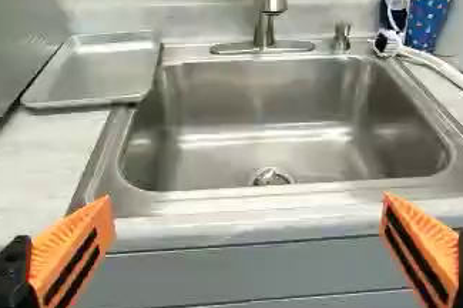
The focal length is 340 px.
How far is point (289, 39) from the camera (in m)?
0.88
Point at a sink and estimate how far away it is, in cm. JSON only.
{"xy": [274, 120], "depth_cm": 87.3}
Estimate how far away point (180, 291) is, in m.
0.52
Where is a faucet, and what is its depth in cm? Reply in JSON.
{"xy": [265, 4], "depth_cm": 57.3}
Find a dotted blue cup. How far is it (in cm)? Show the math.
Location: (429, 22)
Endpoints: (408, 12), (445, 21)
Size in the image = √((445 − 408)² + (21 − 12)²) = 38 px
Physical size ≈ 8.1 cm
Depth = focal length × physical size / size in the image = 340 × 8.1 / 38 = 72.5 cm
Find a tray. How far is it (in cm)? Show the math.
Location: (91, 72)
Endpoints: (39, 74), (156, 66)
Size in the image = √((156 − 39)² + (74 − 66)²) = 117 px
Physical size ≈ 23.2 cm
Depth = focal length × physical size / size in the image = 340 × 23.2 / 117 = 67.4 cm
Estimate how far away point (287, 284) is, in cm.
53.2
